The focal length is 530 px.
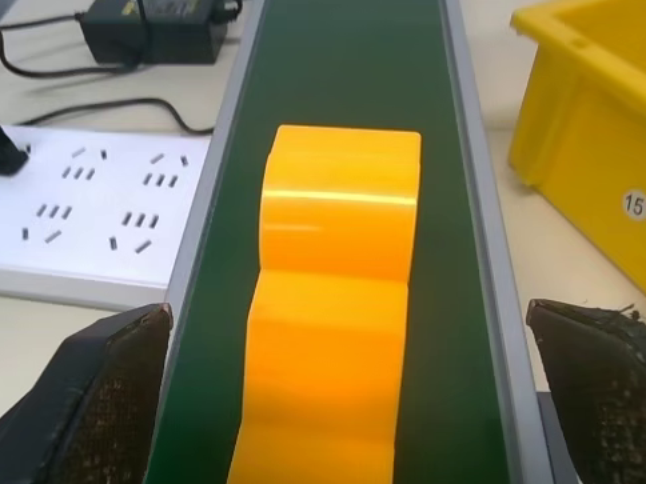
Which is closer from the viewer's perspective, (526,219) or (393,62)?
(393,62)

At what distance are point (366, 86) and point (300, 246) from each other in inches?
4.55

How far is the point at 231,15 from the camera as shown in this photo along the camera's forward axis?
0.376m

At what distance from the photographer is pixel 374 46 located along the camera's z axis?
0.228 m

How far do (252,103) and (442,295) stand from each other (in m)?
0.111

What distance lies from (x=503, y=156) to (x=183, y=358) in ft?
0.687

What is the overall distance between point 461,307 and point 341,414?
52 mm

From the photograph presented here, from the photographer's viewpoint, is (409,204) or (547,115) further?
(547,115)

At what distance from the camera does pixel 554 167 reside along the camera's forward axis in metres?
0.243

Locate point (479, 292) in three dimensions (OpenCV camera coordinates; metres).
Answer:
(0.042, 0.014, 0.143)

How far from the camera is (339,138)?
11.9 cm

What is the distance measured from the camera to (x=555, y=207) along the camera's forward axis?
0.833ft

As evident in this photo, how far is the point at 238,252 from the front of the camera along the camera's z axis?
0.156 meters

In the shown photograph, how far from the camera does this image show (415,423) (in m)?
0.119

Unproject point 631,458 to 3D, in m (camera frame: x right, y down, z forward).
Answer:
(0.041, 0.029, 0.069)

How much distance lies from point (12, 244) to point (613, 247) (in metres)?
0.261

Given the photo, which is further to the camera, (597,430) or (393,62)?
(393,62)

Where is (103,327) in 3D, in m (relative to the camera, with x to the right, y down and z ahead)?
(-0.034, 0.013, 0.081)

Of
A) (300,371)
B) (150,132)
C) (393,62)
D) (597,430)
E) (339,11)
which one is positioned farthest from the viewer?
(150,132)

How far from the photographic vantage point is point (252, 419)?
0.343 feet

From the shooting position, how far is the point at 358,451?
0.101 meters

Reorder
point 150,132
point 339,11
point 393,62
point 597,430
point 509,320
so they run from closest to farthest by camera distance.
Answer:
point 597,430
point 509,320
point 393,62
point 339,11
point 150,132

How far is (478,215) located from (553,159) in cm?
10.3
